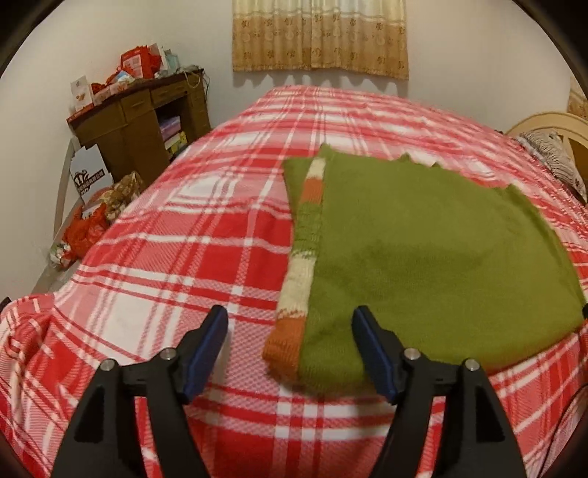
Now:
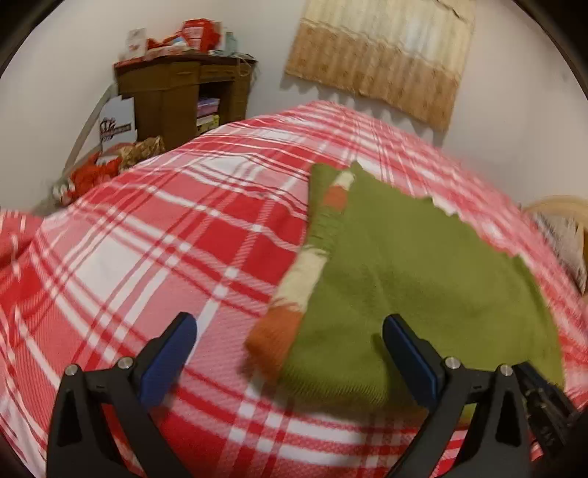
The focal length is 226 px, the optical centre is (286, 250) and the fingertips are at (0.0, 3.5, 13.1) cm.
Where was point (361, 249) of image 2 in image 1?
[347, 235]
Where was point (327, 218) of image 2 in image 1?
[307, 216]
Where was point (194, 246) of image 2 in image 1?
[197, 278]
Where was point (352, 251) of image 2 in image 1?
[339, 240]
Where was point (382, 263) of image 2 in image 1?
[372, 242]
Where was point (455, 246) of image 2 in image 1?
[443, 198]
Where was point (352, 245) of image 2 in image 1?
[338, 234]
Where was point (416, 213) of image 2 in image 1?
[396, 176]
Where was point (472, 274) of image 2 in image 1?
[466, 222]
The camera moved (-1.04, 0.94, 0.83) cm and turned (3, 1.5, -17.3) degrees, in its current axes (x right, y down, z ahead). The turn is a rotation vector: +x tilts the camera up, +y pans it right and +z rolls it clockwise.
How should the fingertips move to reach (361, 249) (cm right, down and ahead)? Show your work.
Same point in image 1: (347, 235)
Lens distortion: small
With the camera's turn undone = (347, 235) rotated by (-3, -1.5, 17.3) degrees = (341, 265)
Shift in x = 341 - 361 = -20 px
Pixels from centre = 341 - 286 = 55 px
Depth = (focal length * move right - pixels from centre * move ahead) / shift = (226 * (-1.04) - 55 * 0.83) / (-20) = (-235.04 - 45.65) / (-20) = -280.69 / (-20) = 14.0 cm
Right of the camera = (x - centre x) * depth / focal length = (361 - 286) * 14.0 / 226 = 4.6 cm
Down from the camera = (y - centre y) * depth / focal length = (249 - 250) * 14.0 / 226 = -0.1 cm
From the fingertips = (right, down, depth) - fingertips = (4.6, -0.1, 14.0) - (0.0, 3.5, 13.1) = (4.6, -3.6, 0.9) cm
Between the fingers? no
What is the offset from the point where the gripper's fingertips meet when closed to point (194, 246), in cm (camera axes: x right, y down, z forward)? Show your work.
Same point in image 1: (197, 278)
Lens distortion: small
With the camera's turn undone = (197, 278) rotated by (-3, -1.5, 17.3) degrees = (184, 261)
Shift in y = 261 - 246 = 15 px
Pixels from centre = 261 - 250 = 11 px
Depth = (focal length * move down - pixels from centre * move ahead) / shift = (226 * 0.94 - 11 * 0.83) / 15 = (212.44 - 9.13) / 15 = 203.31 / 15 = 13.6 cm
Right of the camera ≈ -5.8 cm
Down from the camera ≈ -0.2 cm
From the fingertips = (right, down, depth) - fingertips = (-5.8, -0.2, 13.6) - (0.0, 3.5, 13.1) = (-5.8, -3.7, 0.5) cm
Between the fingers? no
